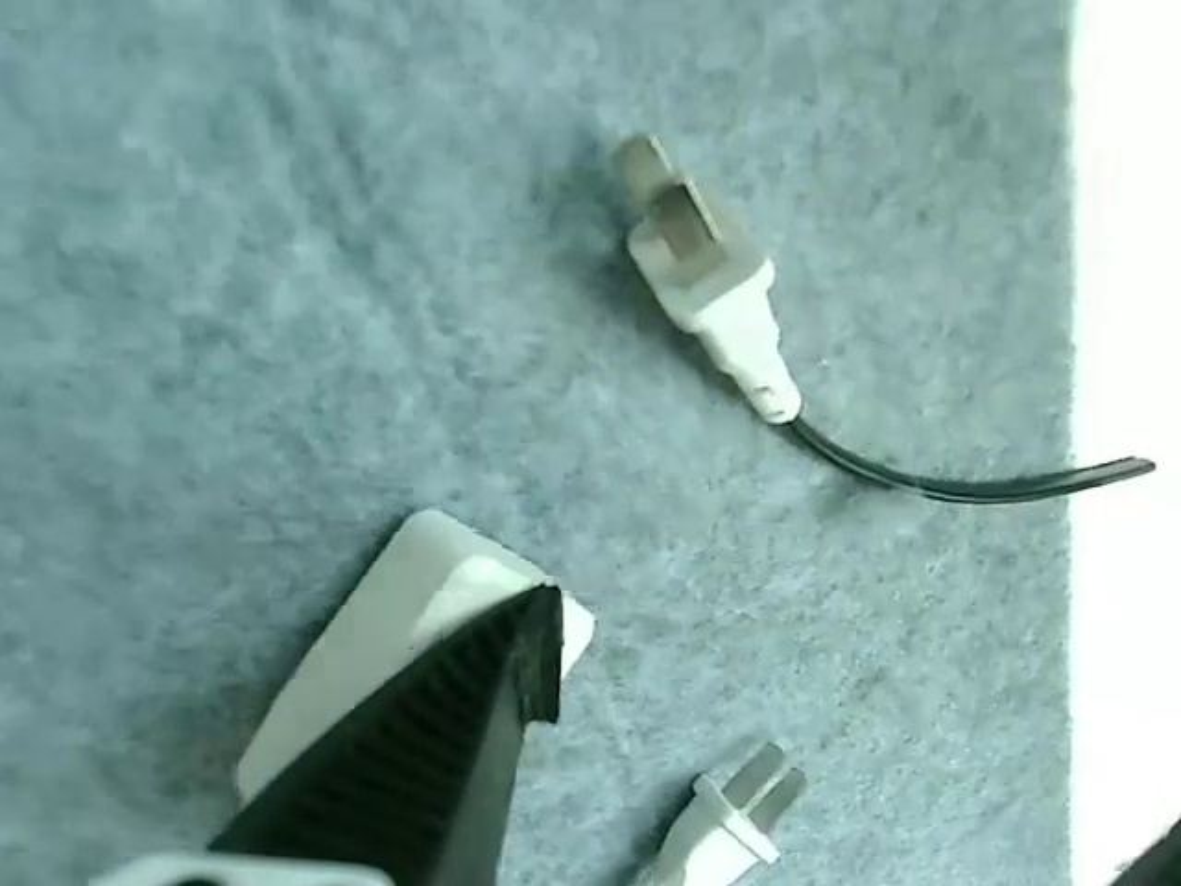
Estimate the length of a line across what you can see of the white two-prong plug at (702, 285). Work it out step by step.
True size ≈ 1.4 cm
Opposite edges: (669, 317), (752, 240)
Size in the image = √((752 − 669)² + (317 − 240)²) = 113 px
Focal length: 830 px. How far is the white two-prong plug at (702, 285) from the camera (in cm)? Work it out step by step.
Depth = focal length × true size / size in the image = 830 × 1.4 / 113 = 10.3 cm
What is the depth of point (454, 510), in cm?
12.0
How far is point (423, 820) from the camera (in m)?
0.082
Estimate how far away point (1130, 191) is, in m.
0.155
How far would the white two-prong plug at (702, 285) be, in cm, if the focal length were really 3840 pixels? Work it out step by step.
Depth = focal length × true size / size in the image = 3840 × 1.4 / 113 = 47.6 cm
